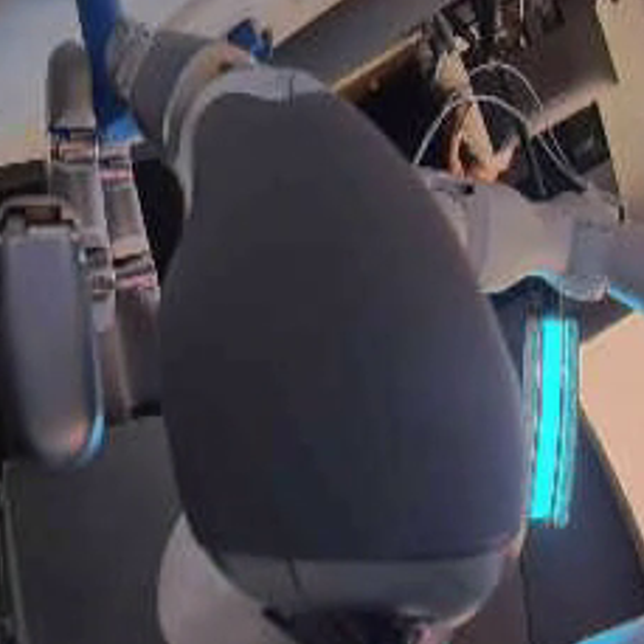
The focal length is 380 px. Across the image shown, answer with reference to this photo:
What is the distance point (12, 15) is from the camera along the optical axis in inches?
3.43

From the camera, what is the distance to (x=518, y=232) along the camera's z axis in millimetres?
456

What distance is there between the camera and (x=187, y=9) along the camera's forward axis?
169 millimetres

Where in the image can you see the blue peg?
[99, 35]

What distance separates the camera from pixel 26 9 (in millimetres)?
90

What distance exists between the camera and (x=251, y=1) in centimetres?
20.2

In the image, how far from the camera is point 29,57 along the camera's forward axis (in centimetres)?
11.7
